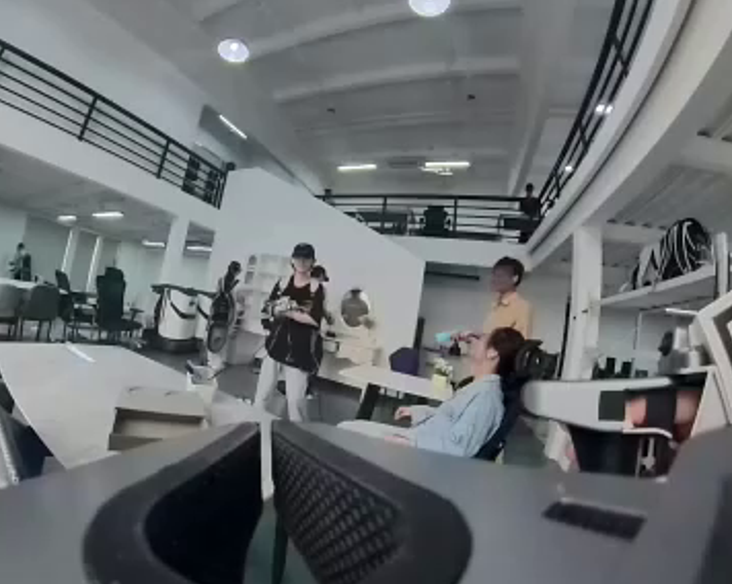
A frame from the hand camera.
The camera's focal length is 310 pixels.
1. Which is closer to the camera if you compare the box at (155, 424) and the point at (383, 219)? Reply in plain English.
Between the box at (155, 424) and the point at (383, 219), the one more in the foreground is the box at (155, 424).
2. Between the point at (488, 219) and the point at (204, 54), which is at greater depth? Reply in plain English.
Comparing the point at (488, 219) with the point at (204, 54), the object at greater depth is the point at (488, 219).
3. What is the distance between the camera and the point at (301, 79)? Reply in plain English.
The point at (301, 79) appears at a camera distance of 5.59 m.
